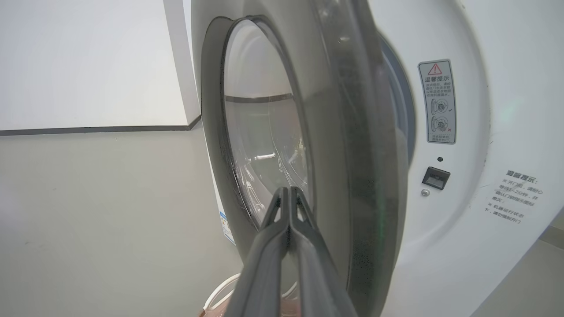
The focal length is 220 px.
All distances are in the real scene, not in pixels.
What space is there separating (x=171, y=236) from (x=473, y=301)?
0.79 m

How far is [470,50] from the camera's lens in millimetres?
172

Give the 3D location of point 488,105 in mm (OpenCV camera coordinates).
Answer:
(177, -44, 174)

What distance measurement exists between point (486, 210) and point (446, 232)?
0.06 metres

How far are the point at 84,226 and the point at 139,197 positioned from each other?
205mm

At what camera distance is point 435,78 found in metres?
0.21

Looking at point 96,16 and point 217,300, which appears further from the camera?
point 96,16

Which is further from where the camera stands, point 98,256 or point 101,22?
point 101,22

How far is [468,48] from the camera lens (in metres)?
0.17

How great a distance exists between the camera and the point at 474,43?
0.17 meters

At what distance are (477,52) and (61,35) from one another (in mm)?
1616

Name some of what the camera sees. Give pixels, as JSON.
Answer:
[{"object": "dark skirting strip", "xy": [96, 128]}, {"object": "plain white wall", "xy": [88, 61]}]

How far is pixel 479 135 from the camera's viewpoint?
0.627 ft

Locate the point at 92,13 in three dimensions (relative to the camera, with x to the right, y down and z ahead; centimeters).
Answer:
(-91.2, -70.4, 100.8)

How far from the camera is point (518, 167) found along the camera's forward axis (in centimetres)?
17.1

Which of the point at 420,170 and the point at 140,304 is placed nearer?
the point at 420,170

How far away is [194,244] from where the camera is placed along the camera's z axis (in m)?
0.71

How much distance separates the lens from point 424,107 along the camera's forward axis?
0.22 m
